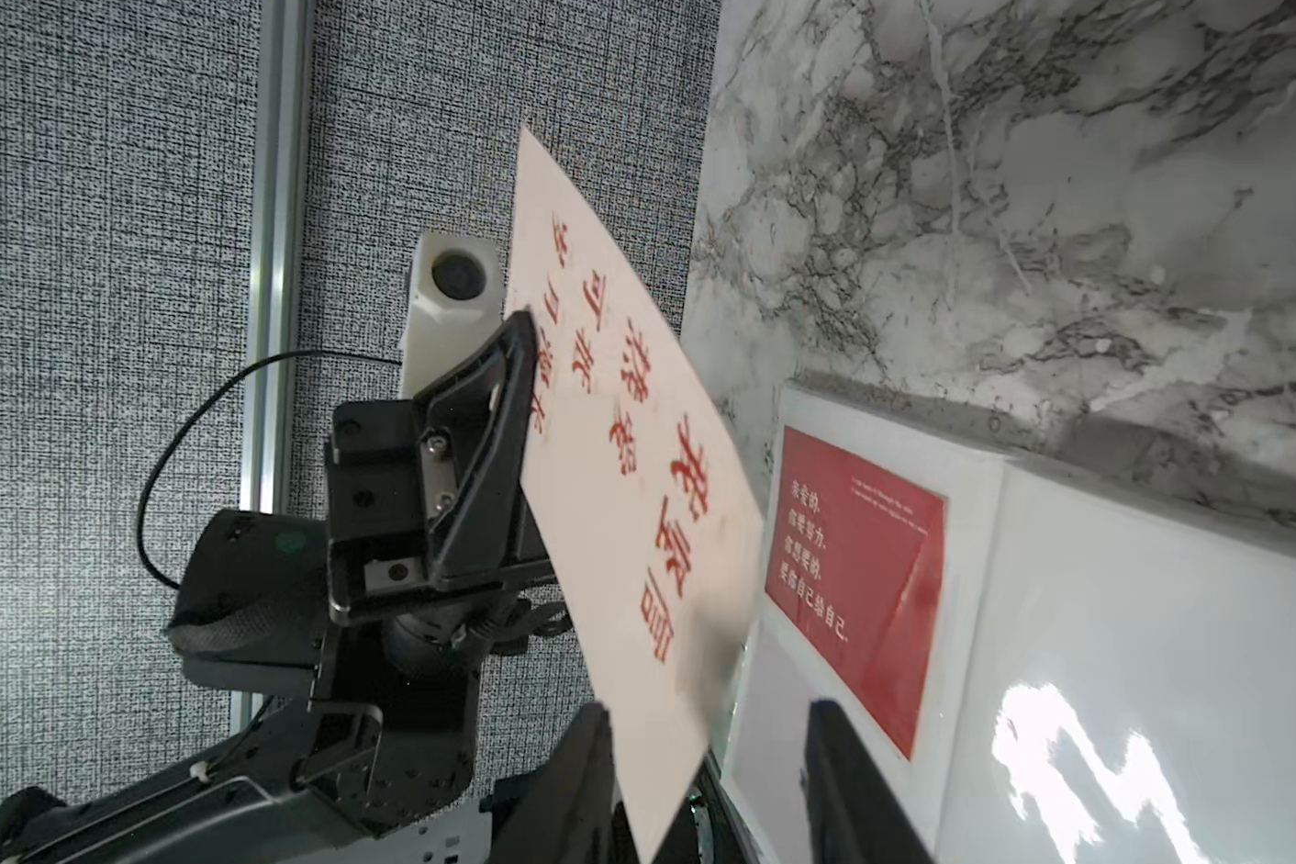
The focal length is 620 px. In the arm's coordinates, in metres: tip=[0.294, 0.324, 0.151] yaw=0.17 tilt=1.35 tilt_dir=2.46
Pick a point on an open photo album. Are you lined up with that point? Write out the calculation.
Open photo album: pixel (1282, 714)
Where the gripper would land if lowered straight down: (1274, 719)
Error right in the image ≈ 0.001 m
Error up in the image ≈ 0.002 m
Image right, in the arm's axes = (cos(yaw), sin(yaw)) = (cos(0.17), sin(0.17)) = (0.986, 0.169)
Image up, in the arm's axes = (-sin(yaw), cos(yaw)) = (-0.169, 0.986)
Move = error right × image right + error up × image up = 0.001 × (0.986, 0.169) + 0.002 × (-0.169, 0.986) = (0.001, 0.002) m
New position = tip + move = (0.294, 0.324) + (0.001, 0.002) = (0.295, 0.326) m
Length of the move = √(0.001² + 0.002²) = 0.002 m
Lined up (within 0.02 m)? 0.002 < 0.02, so yes
